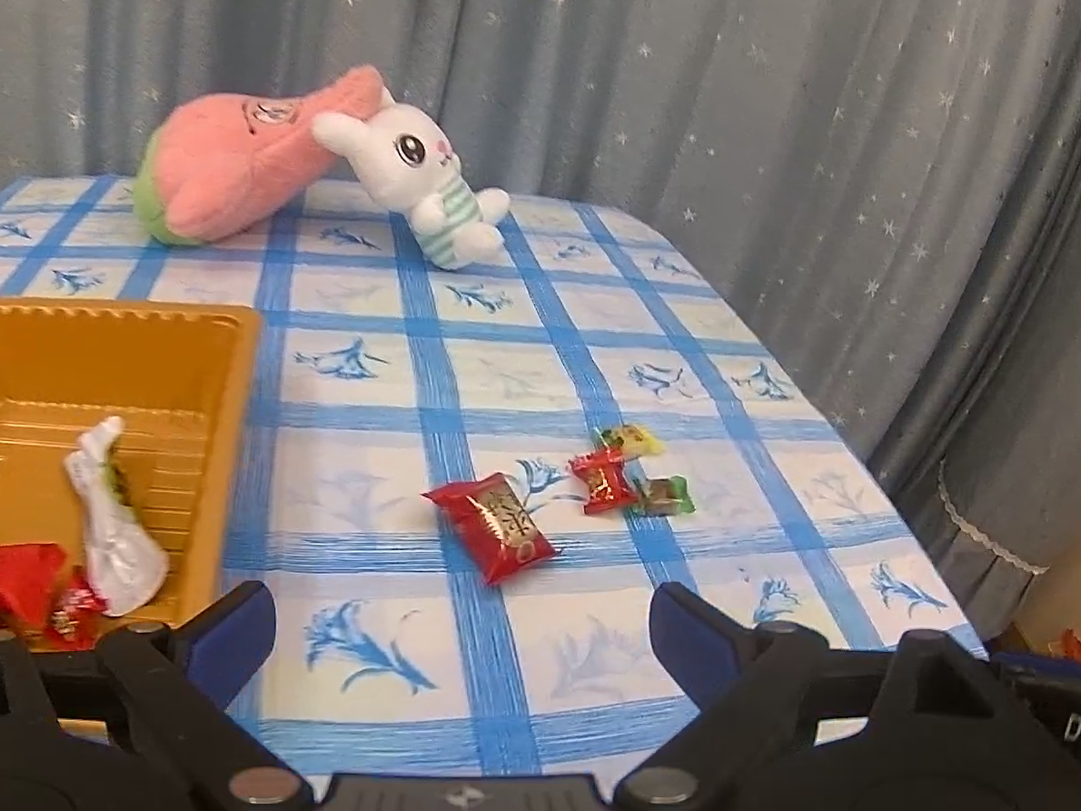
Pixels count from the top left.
Which way does the pink plush at <226, 156> slide in the picture if it's pulled toward the red snack packet at <489, 517>, left or right?
Answer: right
To retreat from the pink plush at <226, 156>, should a gripper at the image's centre head left or right in the picture?
Answer: right
